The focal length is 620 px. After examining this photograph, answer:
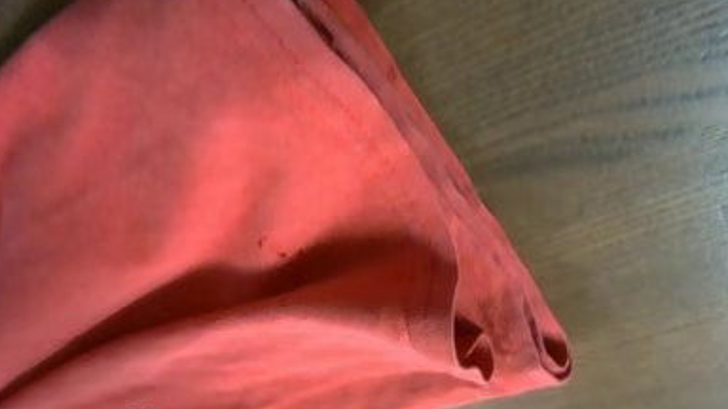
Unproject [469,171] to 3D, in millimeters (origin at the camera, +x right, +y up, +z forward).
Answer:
(33, 10, 191)

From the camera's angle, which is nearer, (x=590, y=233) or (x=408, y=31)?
(x=408, y=31)

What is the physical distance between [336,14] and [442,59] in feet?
0.112

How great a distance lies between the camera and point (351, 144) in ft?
0.562

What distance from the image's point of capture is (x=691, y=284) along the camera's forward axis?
19.5 cm

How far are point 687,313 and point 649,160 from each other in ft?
0.212

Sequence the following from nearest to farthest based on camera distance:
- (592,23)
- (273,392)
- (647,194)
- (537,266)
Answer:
1. (592,23)
2. (647,194)
3. (537,266)
4. (273,392)

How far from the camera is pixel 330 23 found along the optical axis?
0.153 meters

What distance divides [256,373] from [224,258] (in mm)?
50

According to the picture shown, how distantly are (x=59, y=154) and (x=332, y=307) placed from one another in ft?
0.302

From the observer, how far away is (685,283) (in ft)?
0.639

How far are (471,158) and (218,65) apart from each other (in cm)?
7.7

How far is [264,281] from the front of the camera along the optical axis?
0.203m

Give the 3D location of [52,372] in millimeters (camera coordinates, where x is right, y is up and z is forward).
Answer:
(-110, -60, 236)

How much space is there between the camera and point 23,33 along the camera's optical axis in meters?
0.202

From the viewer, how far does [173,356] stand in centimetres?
21.9

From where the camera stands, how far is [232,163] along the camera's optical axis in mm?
181

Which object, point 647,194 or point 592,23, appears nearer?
point 592,23

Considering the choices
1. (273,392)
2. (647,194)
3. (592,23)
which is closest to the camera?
(592,23)

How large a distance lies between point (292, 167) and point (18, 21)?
0.096 meters

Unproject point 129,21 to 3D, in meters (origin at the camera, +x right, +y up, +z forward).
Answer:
(-0.058, 0.046, 0.166)

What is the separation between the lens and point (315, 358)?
0.704 feet
